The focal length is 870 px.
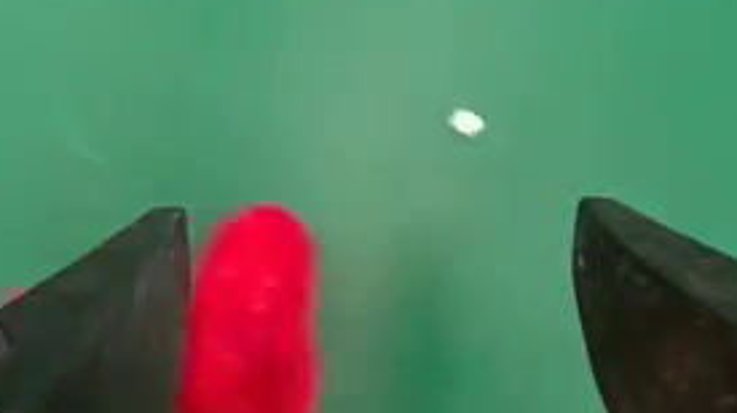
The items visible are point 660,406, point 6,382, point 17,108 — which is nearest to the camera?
point 6,382

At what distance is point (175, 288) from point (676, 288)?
5.3 centimetres

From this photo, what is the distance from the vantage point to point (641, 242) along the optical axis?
9.4 cm

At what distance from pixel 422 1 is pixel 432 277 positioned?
1.96 inches

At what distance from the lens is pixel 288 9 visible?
152mm

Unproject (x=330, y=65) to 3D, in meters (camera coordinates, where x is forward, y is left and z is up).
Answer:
(0.152, 0.007, 0.025)

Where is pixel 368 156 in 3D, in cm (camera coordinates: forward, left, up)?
(15.2, 0.0, 0.9)

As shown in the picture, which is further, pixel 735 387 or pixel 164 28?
pixel 164 28

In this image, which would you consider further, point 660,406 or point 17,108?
point 17,108

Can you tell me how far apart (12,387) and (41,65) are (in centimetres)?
9.1

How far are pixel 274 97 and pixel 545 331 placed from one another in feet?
0.204

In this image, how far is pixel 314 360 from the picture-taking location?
14.4 centimetres

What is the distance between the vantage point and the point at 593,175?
162 millimetres

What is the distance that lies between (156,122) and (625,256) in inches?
3.32

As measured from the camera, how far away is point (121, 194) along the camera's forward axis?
0.466 ft

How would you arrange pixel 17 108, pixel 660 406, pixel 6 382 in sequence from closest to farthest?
1. pixel 6 382
2. pixel 660 406
3. pixel 17 108

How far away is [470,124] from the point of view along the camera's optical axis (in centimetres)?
15.7

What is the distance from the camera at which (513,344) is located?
0.156 m

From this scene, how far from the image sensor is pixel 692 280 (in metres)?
0.085

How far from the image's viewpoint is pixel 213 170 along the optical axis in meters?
0.146

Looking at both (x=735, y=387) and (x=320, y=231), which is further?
(x=320, y=231)

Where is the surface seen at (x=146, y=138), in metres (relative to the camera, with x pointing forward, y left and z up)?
(0.144, 0.038, 0.012)

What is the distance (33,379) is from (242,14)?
0.098 m
